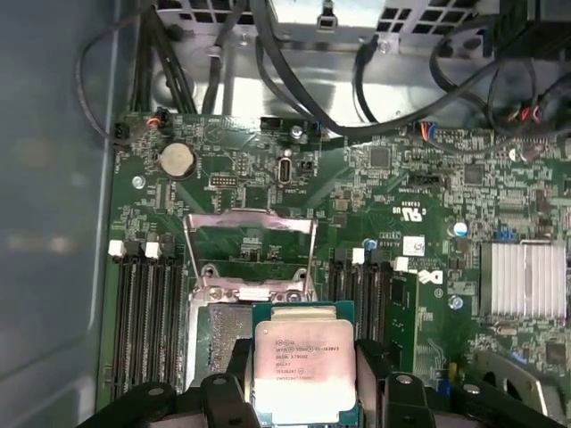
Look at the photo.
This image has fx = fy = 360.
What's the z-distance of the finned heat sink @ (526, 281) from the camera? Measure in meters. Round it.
0.20 m

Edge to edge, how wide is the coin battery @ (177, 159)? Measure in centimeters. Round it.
2 cm

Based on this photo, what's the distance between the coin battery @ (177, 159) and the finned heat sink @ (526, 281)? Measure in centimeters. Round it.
22 cm

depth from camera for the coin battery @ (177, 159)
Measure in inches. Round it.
8 in

